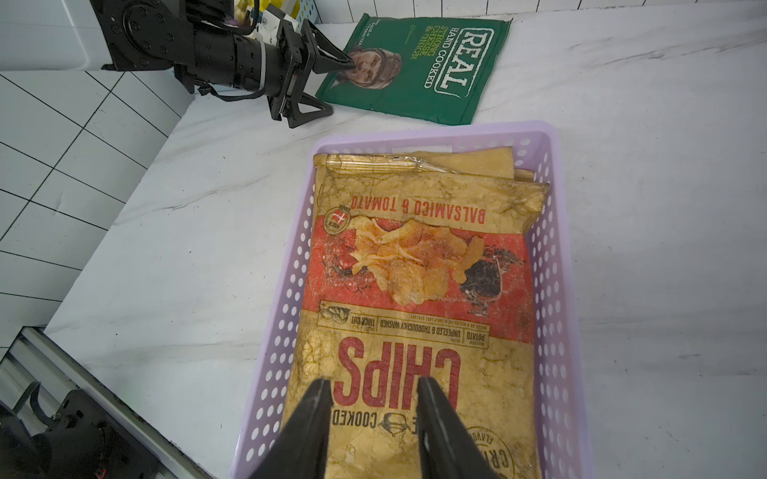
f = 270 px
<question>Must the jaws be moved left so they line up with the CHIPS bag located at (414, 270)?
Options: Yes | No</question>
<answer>No</answer>
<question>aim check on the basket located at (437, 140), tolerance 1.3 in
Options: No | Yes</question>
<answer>No</answer>
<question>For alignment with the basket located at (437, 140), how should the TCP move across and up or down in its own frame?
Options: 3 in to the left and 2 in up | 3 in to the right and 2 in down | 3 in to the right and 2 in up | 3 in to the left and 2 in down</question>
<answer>3 in to the right and 2 in up</answer>
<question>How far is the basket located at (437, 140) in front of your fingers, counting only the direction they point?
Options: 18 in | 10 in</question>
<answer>10 in</answer>
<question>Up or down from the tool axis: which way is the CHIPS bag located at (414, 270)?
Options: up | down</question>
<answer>down</answer>
